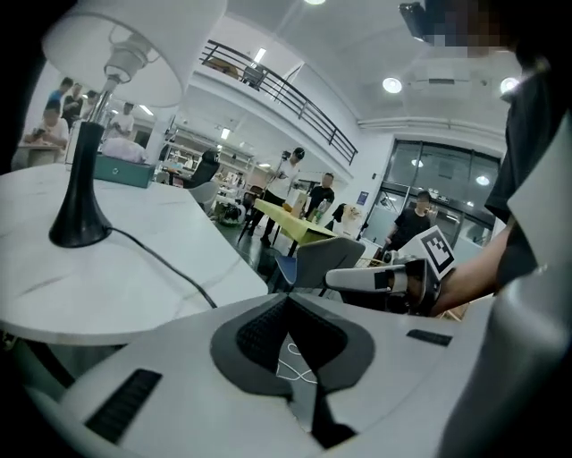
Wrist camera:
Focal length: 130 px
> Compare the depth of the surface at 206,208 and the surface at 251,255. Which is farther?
the surface at 251,255
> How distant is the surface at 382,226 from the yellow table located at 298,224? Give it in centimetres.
approximately 362.0 centimetres
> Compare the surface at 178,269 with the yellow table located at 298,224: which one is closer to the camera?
the surface at 178,269
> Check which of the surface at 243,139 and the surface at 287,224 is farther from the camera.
the surface at 243,139
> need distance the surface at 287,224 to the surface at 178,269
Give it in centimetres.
approximately 112.6 centimetres
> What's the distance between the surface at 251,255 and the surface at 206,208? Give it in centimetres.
approximately 96.0 centimetres
